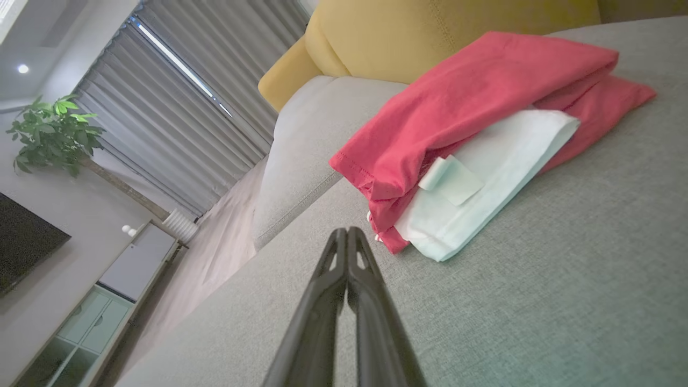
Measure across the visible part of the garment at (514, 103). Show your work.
True span: about 19.0 cm
Opposite edges: (368, 199), (603, 47)
Span in the image = sqrt((603 - 368)^2 + (199 - 47)^2) = 280 px
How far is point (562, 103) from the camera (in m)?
0.178
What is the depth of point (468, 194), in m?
0.186
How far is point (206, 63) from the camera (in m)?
3.064
